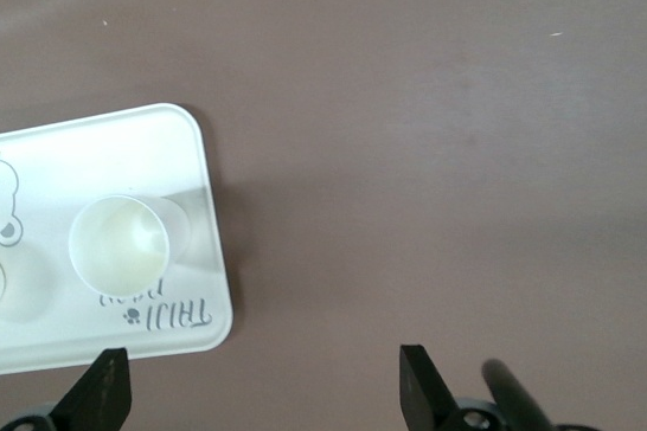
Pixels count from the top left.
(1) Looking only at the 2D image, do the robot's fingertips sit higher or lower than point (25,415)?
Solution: higher
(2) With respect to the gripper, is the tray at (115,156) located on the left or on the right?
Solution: left
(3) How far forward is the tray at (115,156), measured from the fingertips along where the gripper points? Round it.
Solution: 26 centimetres
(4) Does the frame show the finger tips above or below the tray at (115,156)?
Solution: below
